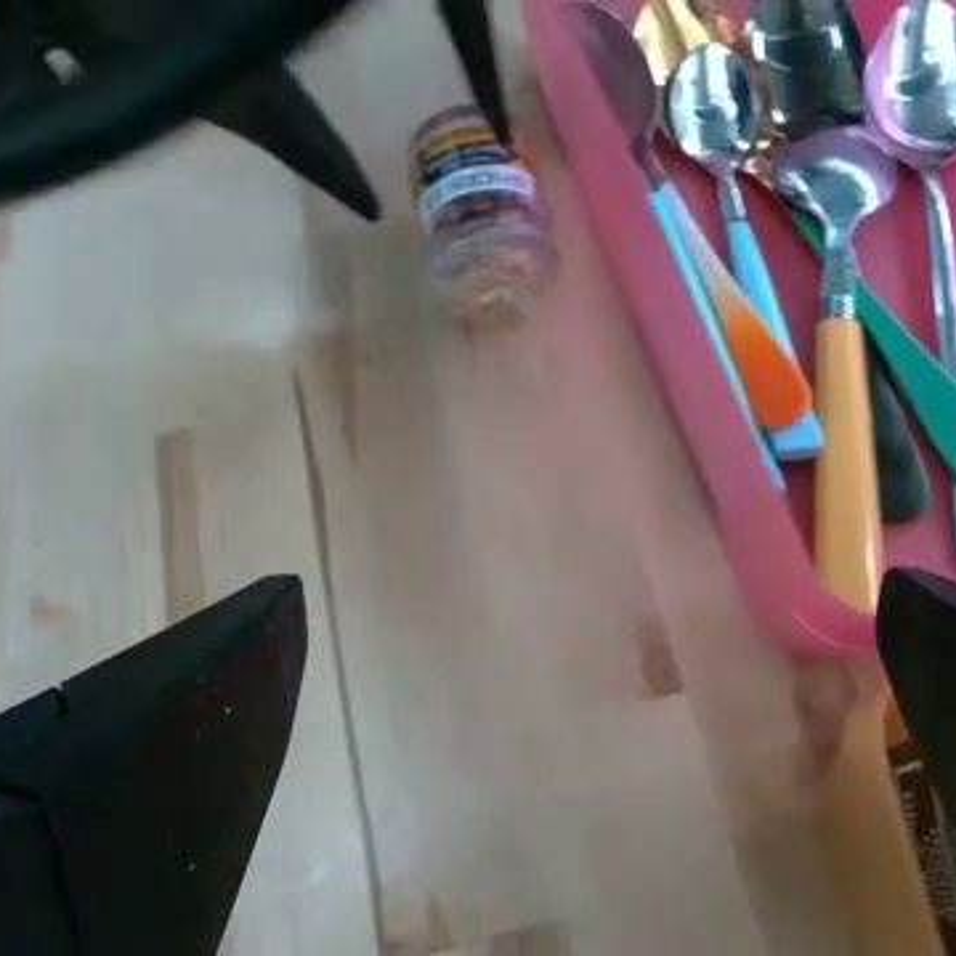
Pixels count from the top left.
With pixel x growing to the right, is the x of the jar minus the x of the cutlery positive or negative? negative
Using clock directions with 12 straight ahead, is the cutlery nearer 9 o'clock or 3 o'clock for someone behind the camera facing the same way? 3 o'clock
